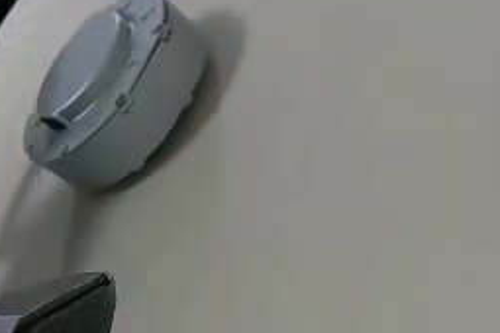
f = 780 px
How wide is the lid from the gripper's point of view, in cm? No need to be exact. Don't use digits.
Eight centimetres
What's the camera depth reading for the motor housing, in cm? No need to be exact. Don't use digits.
Thirty centimetres
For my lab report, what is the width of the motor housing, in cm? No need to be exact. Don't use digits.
Eight centimetres
